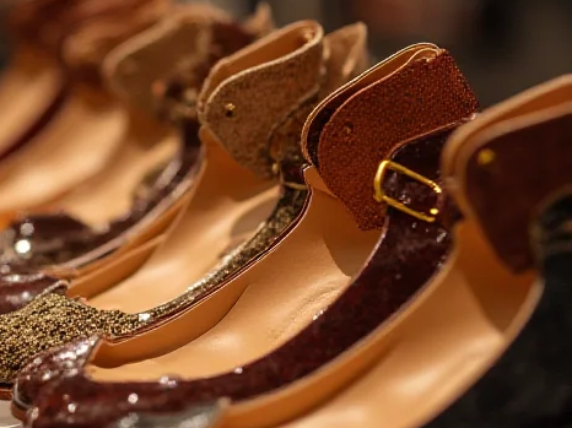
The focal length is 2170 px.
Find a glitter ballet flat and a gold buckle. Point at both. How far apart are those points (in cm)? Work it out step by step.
Glitter ballet flat: pixel (199, 228), depth ~ 96.8 cm
Gold buckle: pixel (399, 204), depth ~ 79.0 cm
Difference across the image ~ 7.6 cm
Depth difference = 96.8 - 79.0 = 17.8 cm
Straight-line distance = sqrt(difference across the image**2 + depth difference**2) = sqrt(7.6**2 + 17.8**2) = 19.4 cm
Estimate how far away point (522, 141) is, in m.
0.724
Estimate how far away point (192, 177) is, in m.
1.005
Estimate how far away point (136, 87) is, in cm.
108.0
